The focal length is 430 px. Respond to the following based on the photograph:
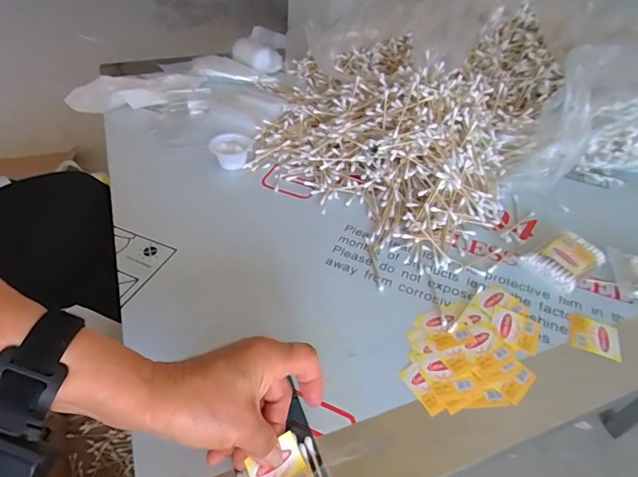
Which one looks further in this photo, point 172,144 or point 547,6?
point 547,6

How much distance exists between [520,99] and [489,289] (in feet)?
1.193

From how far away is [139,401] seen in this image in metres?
0.248

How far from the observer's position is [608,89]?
499 mm

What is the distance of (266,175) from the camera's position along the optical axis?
0.548 m

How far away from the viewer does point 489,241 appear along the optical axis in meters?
0.484

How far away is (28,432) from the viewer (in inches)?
9.71

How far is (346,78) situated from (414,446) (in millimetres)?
465

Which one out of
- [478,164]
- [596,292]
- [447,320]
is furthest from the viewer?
[478,164]

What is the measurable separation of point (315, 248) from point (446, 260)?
0.451 ft

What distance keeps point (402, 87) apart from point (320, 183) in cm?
15.3

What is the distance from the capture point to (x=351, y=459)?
0.315m

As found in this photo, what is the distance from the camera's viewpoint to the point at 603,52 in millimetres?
445

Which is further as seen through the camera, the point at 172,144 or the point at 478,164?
the point at 172,144

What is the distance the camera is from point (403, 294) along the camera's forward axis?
0.428 meters

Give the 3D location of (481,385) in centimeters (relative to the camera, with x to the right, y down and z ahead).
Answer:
(13.6, 12.3, 36.1)

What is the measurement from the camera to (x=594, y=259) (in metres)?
0.447

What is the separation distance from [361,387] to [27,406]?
0.230 meters

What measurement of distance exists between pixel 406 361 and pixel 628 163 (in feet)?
1.407

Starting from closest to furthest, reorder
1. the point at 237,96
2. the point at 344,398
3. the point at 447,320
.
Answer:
the point at 344,398 < the point at 447,320 < the point at 237,96

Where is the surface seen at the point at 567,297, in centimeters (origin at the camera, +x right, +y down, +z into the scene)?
(24.6, 5.8, 42.7)

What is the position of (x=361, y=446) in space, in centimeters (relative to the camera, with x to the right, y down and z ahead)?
(3.2, 15.6, 32.3)
